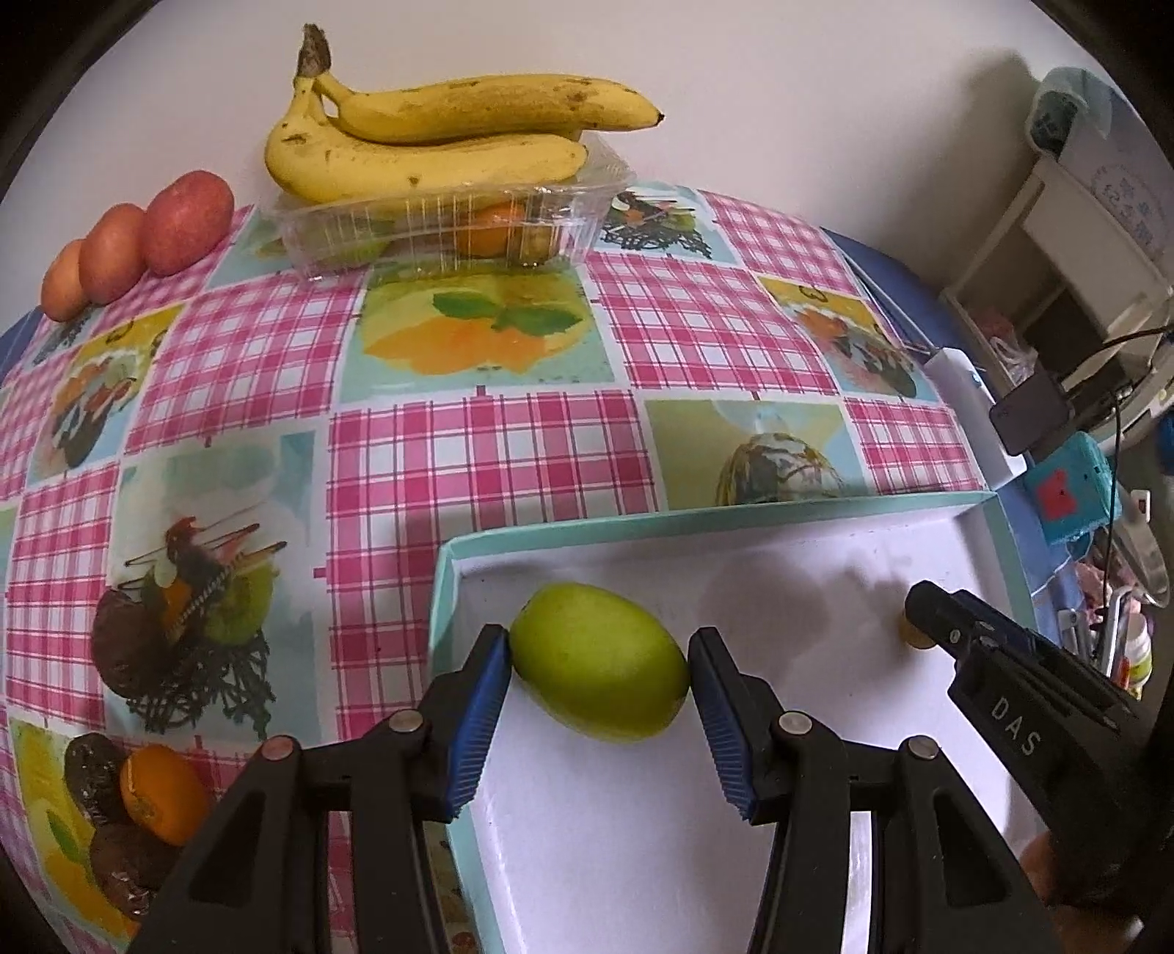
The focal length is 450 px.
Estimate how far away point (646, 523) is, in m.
0.136
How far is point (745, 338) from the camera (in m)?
0.215
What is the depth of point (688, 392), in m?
0.188
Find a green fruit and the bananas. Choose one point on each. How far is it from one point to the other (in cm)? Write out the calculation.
Green fruit: at (597, 661), depth ≈ 10.2 cm
Bananas: at (432, 143), depth ≈ 16.5 cm
Offset in the image plane ≈ 24.6 cm
Depth offset = 16.5 - 10.2 = 6.3 cm
Total distance = √(offset in the image plane² + depth offset²) = √(24.6² + 6.3²) = 25.4 cm
